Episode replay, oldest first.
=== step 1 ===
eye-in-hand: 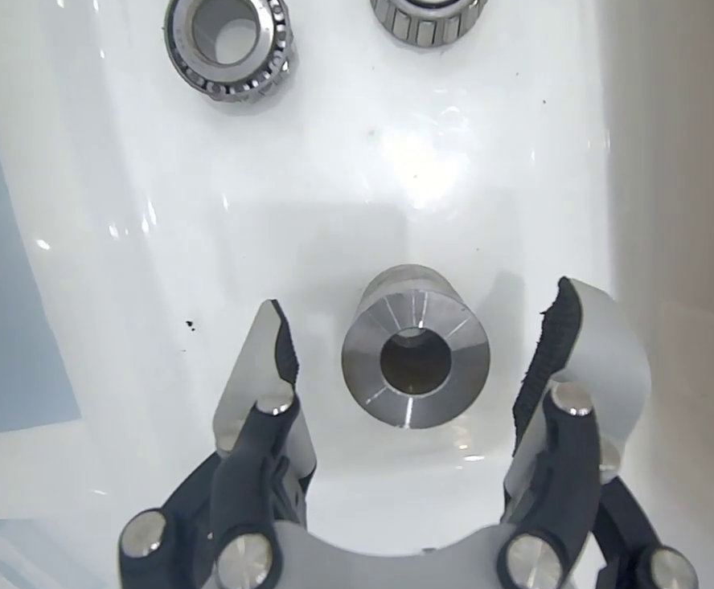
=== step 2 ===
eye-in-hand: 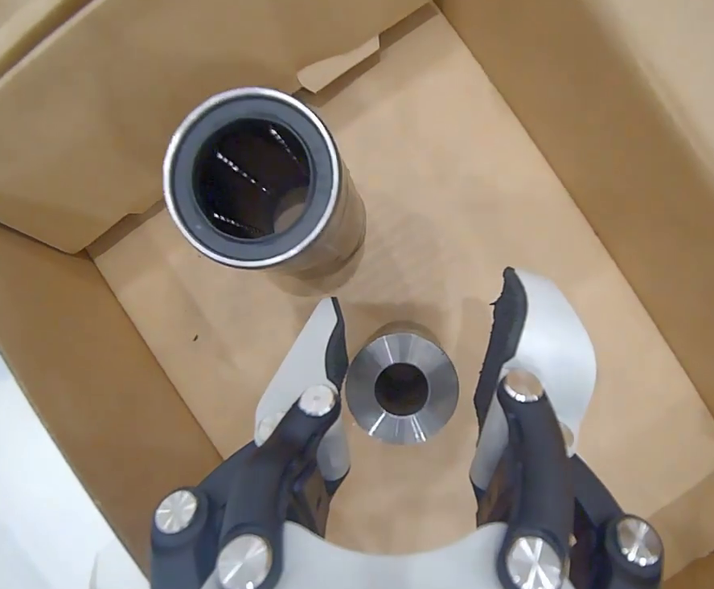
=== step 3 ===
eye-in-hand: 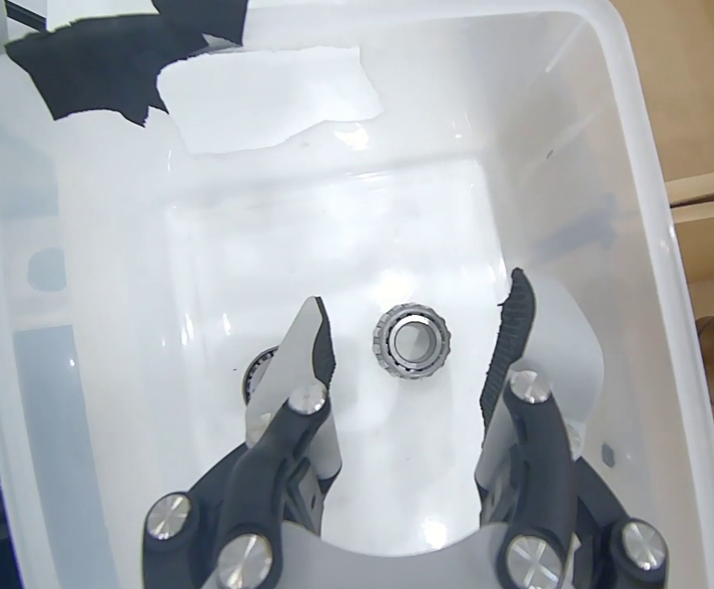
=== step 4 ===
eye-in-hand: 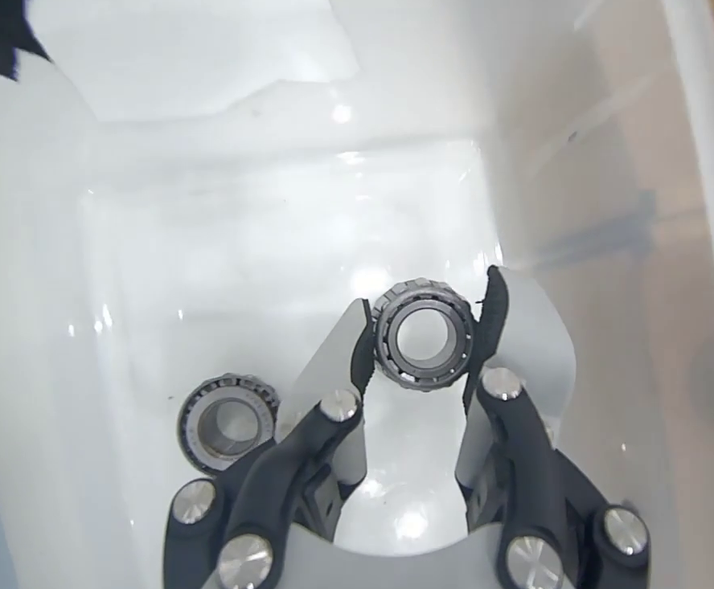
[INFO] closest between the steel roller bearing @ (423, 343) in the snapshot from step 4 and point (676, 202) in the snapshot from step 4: point (676, 202) in the snapshot from step 4
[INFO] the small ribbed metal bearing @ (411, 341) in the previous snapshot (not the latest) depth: 19 centimetres
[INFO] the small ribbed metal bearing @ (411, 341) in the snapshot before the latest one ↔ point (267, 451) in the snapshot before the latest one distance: 12 centimetres
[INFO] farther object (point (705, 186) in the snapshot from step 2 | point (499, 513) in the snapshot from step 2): point (705, 186) in the snapshot from step 2
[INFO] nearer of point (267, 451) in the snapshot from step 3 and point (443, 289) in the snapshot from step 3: point (267, 451) in the snapshot from step 3
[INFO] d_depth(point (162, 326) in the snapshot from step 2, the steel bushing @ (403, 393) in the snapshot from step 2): 6 centimetres
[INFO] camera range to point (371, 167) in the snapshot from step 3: 20 centimetres
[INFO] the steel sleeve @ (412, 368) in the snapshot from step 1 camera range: 10 centimetres
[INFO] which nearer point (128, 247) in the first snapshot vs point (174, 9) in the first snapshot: point (174, 9) in the first snapshot
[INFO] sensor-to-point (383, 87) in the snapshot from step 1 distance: 13 centimetres
